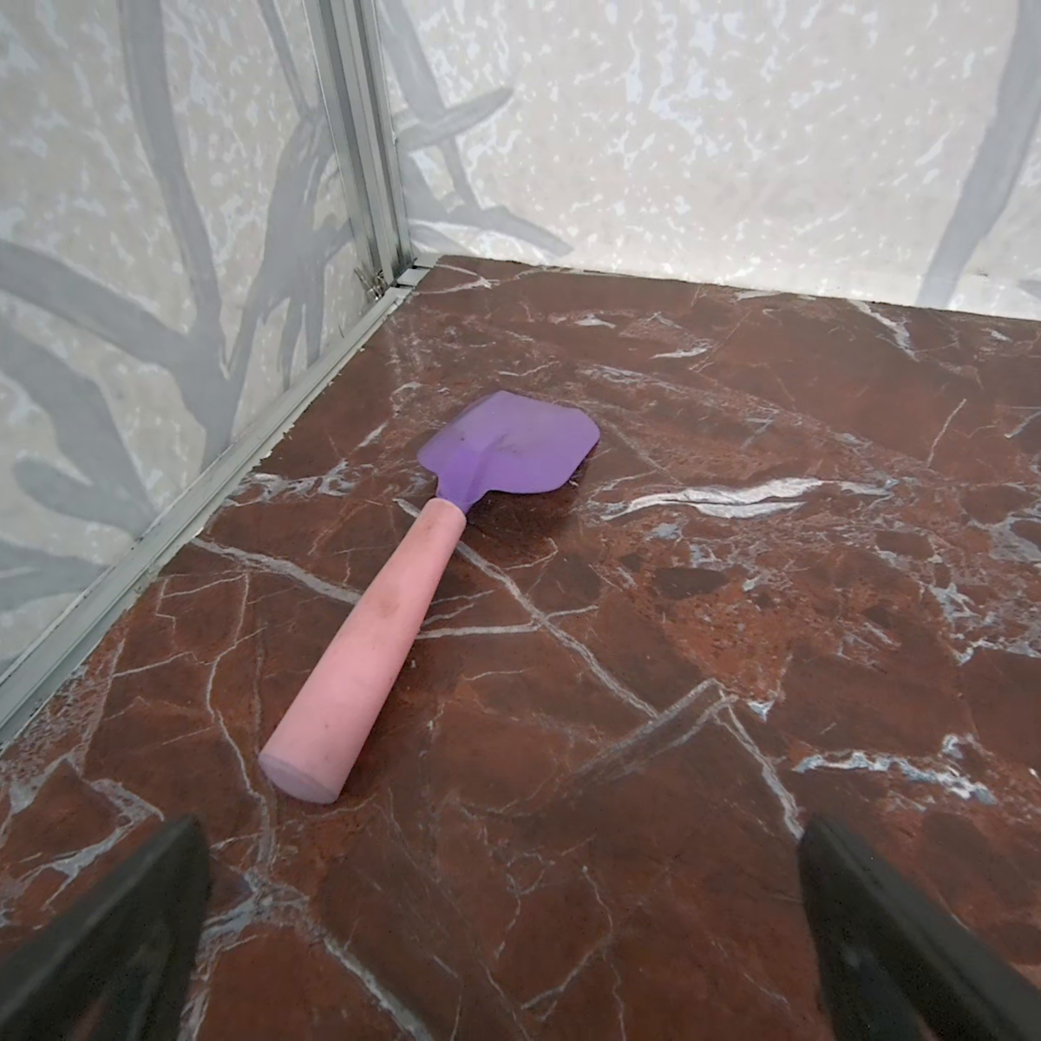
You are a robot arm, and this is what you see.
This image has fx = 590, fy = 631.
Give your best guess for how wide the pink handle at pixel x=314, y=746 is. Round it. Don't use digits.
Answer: two centimetres
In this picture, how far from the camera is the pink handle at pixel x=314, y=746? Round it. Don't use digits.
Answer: seventeen centimetres
